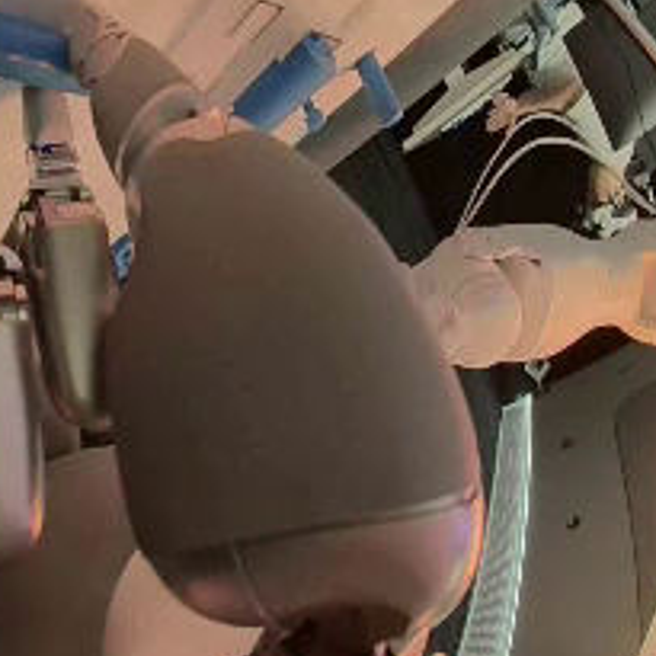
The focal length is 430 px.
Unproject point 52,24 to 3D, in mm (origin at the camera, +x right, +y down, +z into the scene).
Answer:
(-73, -67, 88)

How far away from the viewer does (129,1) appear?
0.104 m

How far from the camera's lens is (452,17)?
0.383 metres

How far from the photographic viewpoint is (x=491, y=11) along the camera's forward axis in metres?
0.484

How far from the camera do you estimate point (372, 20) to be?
249 millimetres

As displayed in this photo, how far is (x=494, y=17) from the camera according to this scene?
0.529 meters

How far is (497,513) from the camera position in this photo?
8.035 ft

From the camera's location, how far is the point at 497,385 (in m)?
2.956

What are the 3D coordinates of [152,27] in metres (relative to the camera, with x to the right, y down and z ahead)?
(-0.055, -0.081, 0.121)

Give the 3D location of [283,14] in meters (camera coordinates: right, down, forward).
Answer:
(-0.012, -0.093, 0.146)

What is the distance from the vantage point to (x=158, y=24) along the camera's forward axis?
0.403 feet

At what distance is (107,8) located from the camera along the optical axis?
99 mm
